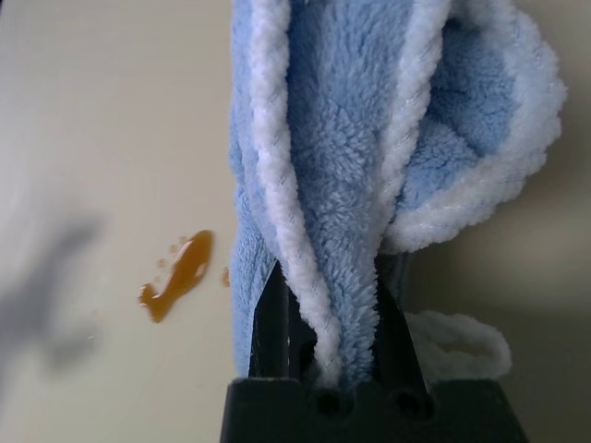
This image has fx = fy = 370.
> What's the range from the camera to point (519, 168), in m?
0.088 meters
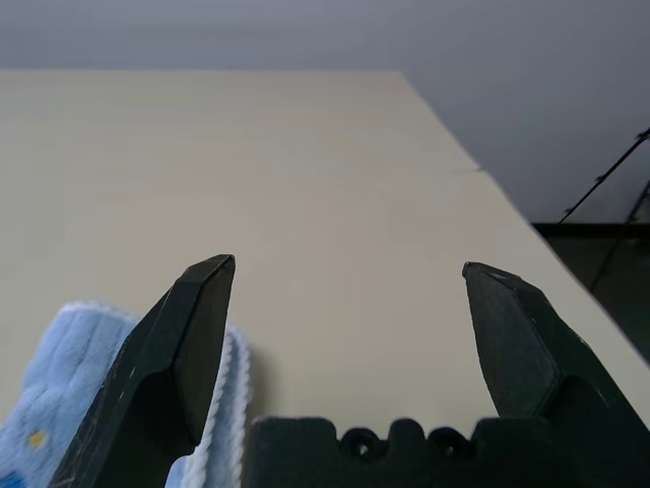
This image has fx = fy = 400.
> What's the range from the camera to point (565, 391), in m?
0.076 meters
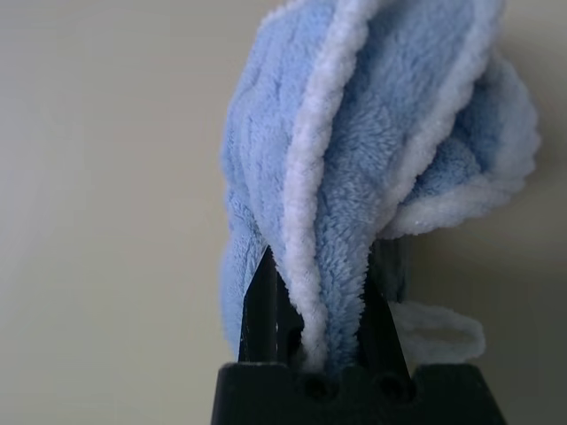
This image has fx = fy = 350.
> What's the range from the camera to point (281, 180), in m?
0.079 meters
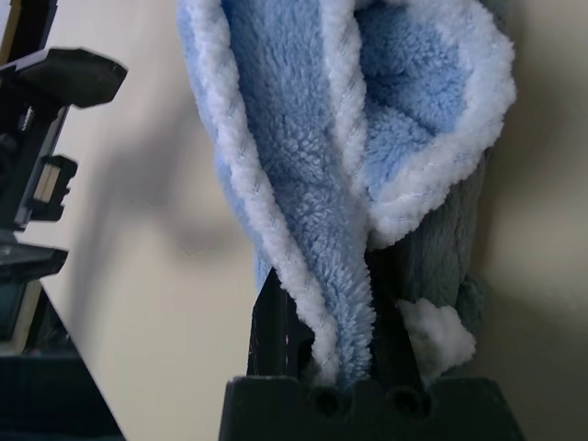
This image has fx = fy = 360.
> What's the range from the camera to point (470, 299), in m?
0.108 meters
